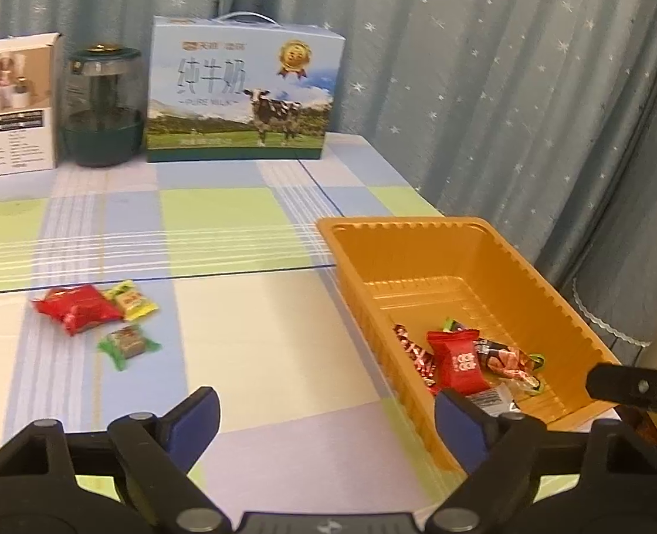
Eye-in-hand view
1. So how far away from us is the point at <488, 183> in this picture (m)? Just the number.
1.192
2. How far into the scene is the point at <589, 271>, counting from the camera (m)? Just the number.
1.249
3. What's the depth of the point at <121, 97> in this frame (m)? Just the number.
0.524
